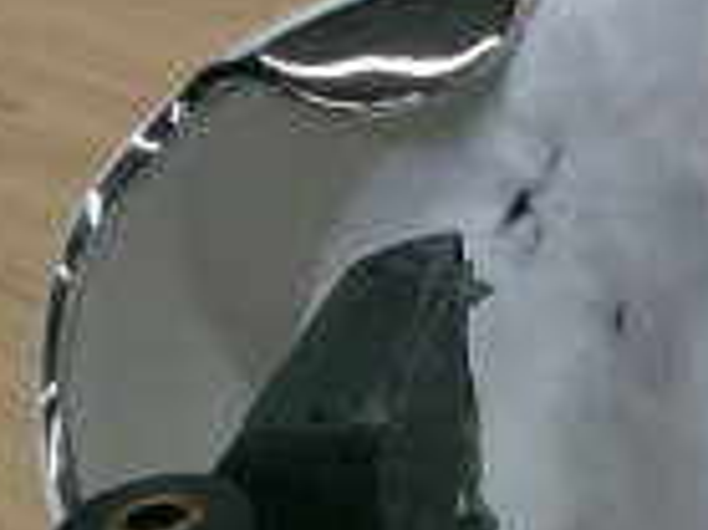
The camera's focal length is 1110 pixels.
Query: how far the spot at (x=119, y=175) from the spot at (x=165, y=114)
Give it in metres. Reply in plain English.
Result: Straight line: 0.011 meters.
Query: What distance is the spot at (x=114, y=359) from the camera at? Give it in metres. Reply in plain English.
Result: The spot at (x=114, y=359) sits about 0.172 meters away.
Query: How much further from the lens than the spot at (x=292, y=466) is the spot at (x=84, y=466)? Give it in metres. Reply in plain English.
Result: The spot at (x=84, y=466) is farther by 0.092 meters.
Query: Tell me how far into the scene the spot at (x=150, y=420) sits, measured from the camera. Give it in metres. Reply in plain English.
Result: I'd say 0.179 meters.
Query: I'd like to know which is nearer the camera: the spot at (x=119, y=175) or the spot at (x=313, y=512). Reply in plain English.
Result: I'd say the spot at (x=313, y=512).
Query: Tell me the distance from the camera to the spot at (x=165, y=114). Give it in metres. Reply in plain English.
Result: The depth is 0.170 meters.
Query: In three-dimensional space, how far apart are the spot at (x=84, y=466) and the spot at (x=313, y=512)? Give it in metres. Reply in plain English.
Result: Approximately 0.098 meters.
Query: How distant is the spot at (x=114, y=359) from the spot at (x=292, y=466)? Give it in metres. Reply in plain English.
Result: Estimated: 0.104 meters.
